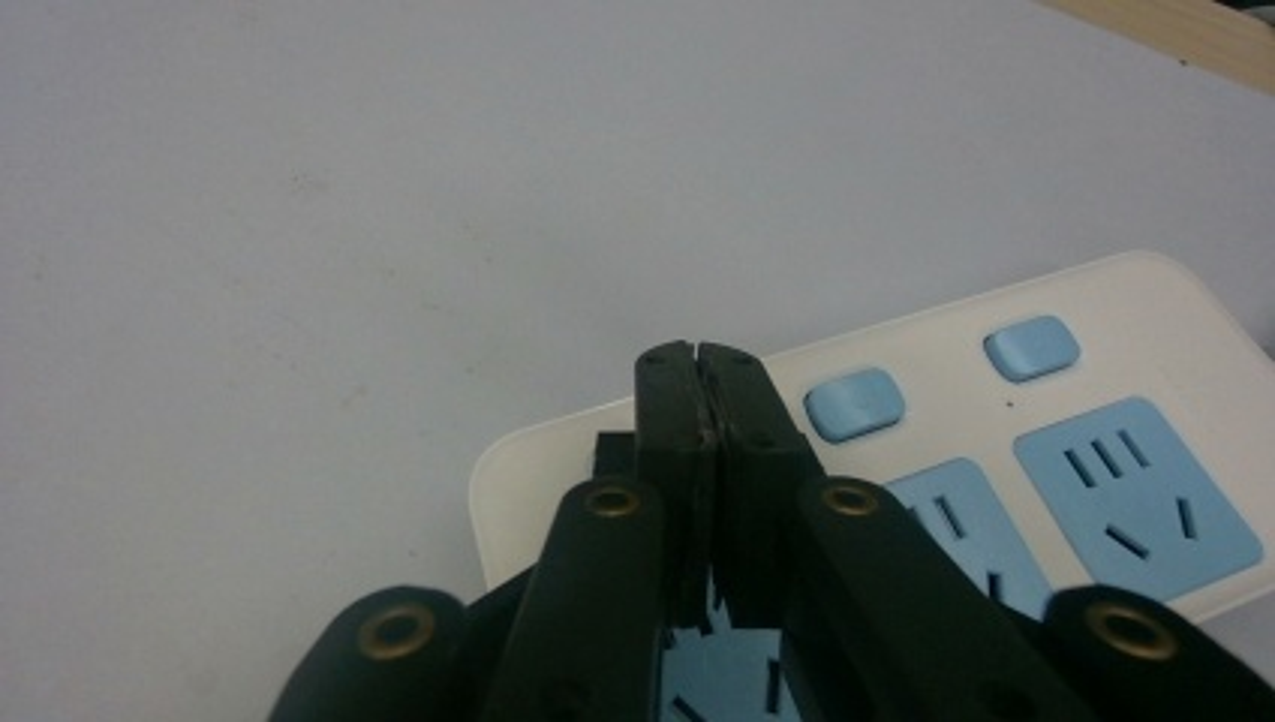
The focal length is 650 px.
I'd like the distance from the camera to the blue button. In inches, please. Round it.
5

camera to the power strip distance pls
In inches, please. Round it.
5

